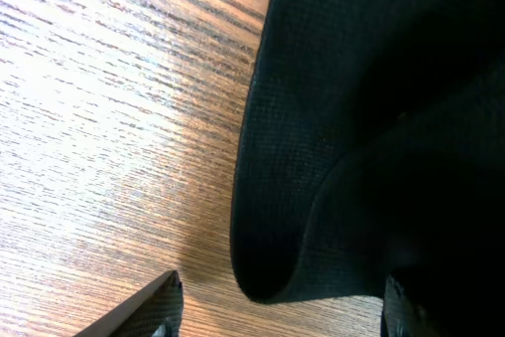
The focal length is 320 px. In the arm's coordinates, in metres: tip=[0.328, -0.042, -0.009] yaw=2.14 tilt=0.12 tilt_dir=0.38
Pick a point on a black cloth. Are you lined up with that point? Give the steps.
Black cloth: pixel (419, 172)
Going straight down, the gripper lands at: (283, 277)
Error right in the image ≈ 0.033 m
Error up in the image ≈ 0.037 m
Image right, in the arm's axes = (cos(yaw), sin(yaw)) = (cos(2.14), sin(2.14)) = (-0.539, 0.842)
Image up, in the arm's axes = (-sin(yaw), cos(yaw)) = (-0.842, -0.539)
Move = error right * image right + error up * image up = 0.033 * (-0.539, 0.842) + 0.037 * (-0.842, -0.539) = (-0.049, 0.008) m
Target = tip + move = (0.328, -0.042) + (-0.049, 0.008) = (0.279, -0.034) m
Distance to move = sqrt((-0.049)^2 + 0.008^2) = 0.050 m
Lined up (within 0.02 m)? 0.050 >= 0.02, so no
